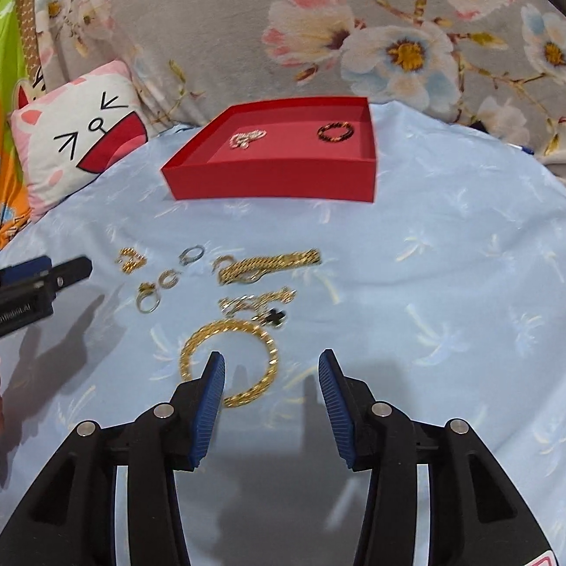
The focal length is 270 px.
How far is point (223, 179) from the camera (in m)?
0.270
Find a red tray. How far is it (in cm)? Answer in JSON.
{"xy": [270, 183], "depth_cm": 26.2}
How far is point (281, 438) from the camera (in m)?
0.124
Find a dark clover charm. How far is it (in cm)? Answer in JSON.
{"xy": [275, 318], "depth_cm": 17.3}
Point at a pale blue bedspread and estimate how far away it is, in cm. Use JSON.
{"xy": [466, 305], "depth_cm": 15.6}
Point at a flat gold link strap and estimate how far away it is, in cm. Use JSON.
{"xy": [270, 264], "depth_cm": 20.5}
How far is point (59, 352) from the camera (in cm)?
17.9
